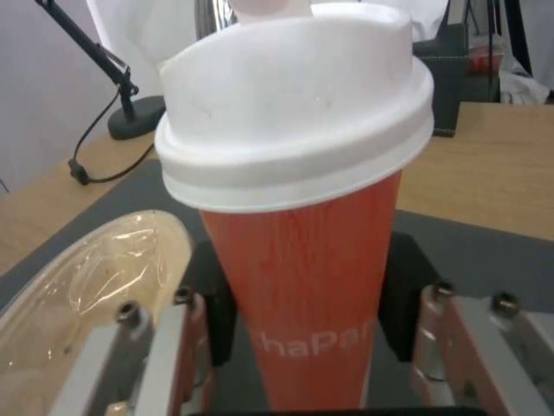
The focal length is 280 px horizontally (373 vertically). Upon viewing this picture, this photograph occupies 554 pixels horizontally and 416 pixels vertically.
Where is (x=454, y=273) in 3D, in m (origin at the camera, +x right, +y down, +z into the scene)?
(0.166, 0.044, 0.259)

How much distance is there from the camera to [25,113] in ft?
2.758

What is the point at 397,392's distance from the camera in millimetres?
203

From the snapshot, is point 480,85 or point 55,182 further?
point 480,85

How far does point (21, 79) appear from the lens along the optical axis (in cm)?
81.6

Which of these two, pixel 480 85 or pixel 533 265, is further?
pixel 480 85

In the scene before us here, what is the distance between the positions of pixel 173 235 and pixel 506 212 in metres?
0.342

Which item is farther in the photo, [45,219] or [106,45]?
[106,45]

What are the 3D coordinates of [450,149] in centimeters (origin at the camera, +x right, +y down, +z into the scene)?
(24.4, -6.4, 39.0)

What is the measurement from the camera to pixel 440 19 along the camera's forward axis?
1.310 feet

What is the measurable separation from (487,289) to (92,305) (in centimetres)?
35.1

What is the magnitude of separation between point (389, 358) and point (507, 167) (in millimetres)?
269

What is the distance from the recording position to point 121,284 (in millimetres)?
257

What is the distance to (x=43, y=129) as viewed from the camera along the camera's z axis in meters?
0.879

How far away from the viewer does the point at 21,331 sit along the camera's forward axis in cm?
21.7

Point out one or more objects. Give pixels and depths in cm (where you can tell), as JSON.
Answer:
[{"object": "beige bowl", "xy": [86, 289], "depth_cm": 25.1}, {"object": "mat", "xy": [474, 255], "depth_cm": 26.9}, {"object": "cup", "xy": [300, 190]}]

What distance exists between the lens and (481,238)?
279mm

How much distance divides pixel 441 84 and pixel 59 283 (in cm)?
47.9
